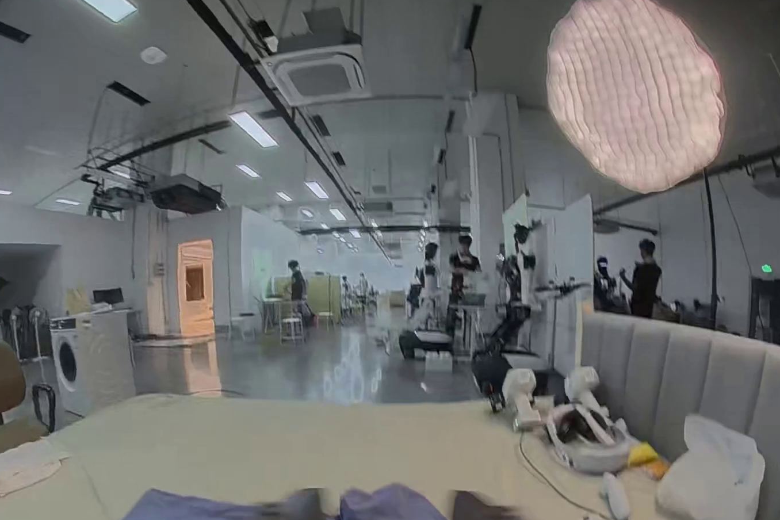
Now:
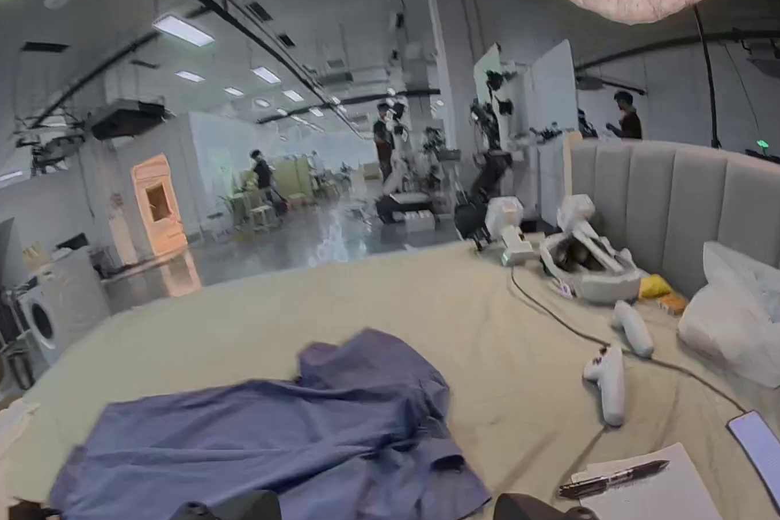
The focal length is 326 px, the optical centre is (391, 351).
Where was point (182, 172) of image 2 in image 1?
[223, 262]
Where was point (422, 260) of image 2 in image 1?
[443, 418]
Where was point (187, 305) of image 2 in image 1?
[223, 409]
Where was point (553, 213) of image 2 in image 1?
[563, 369]
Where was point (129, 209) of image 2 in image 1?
[168, 282]
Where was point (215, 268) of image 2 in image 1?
[237, 367]
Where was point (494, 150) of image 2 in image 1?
[515, 302]
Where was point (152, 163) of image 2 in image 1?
[199, 245]
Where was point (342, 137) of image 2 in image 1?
[375, 261]
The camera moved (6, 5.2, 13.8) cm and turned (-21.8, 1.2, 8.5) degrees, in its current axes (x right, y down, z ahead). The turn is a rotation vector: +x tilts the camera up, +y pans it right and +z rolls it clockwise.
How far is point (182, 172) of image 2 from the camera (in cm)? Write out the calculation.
Same point in image 1: (223, 262)
Lens distortion: too large to triangulate
Depth ≈ 521.3 cm
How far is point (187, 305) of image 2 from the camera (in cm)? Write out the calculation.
Same point in image 1: (223, 409)
Lens distortion: too large to triangulate
Depth ≈ 96.7 cm
